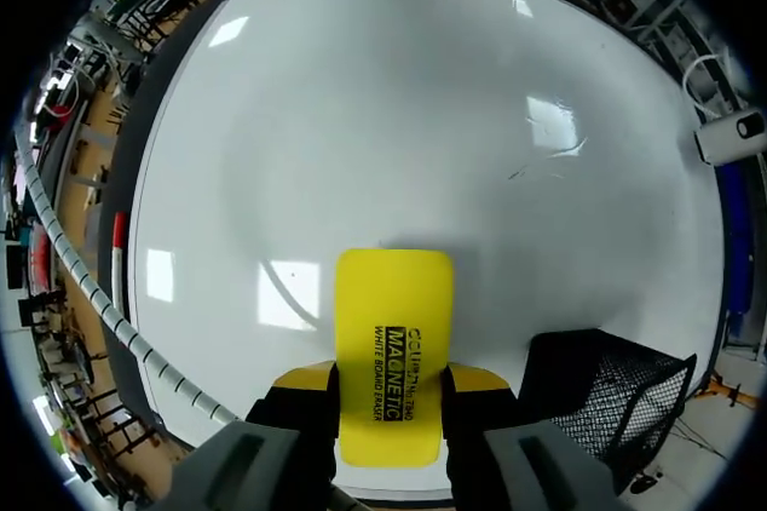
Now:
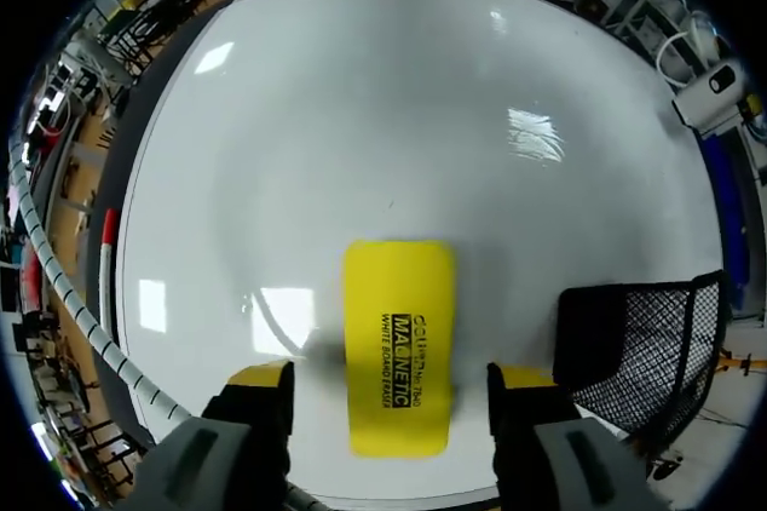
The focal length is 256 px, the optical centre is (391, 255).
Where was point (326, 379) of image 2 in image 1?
hidden
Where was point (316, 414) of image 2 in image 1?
hidden
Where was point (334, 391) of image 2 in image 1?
hidden
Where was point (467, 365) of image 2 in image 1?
hidden
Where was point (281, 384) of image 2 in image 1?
on the gripper
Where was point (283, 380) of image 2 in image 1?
on the gripper
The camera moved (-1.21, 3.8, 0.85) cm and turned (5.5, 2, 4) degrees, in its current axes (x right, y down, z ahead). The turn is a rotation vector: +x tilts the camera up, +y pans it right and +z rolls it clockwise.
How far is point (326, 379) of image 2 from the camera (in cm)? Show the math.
Match in image 1: hidden, so can't triangulate
Depth by eye ~ 12.9 cm
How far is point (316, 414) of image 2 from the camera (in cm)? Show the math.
Match in image 1: hidden, so can't triangulate
Depth by eye ~ 12.6 cm
